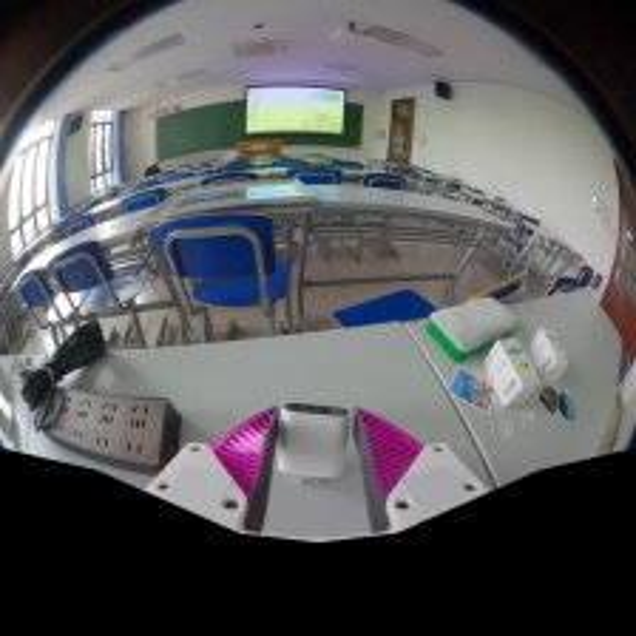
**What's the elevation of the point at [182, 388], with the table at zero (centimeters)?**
0.0

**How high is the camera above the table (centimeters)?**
20.8

